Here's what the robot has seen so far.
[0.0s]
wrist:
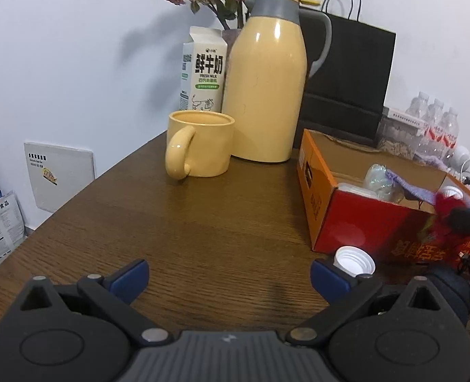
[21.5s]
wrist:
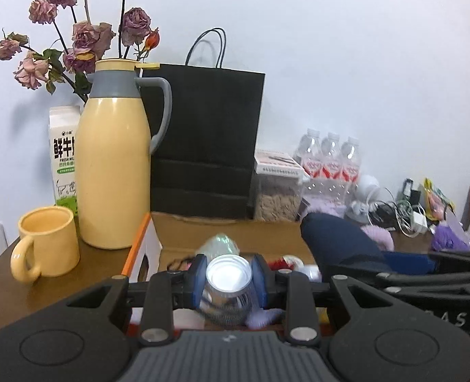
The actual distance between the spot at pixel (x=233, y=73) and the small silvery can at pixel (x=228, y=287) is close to 45 centimetres.
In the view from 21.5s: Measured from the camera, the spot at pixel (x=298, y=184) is 53 centimetres away.
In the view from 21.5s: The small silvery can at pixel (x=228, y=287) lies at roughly 13 centimetres from the camera.
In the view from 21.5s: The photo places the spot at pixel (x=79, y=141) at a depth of 34 centimetres.
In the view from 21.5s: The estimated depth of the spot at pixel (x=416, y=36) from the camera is 56 centimetres.
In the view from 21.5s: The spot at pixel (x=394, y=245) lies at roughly 54 centimetres from the camera.
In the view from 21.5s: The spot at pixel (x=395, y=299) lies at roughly 7 centimetres from the camera.
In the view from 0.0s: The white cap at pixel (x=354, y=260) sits 21 centimetres from the camera.
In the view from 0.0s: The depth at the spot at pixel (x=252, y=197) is 32 centimetres.
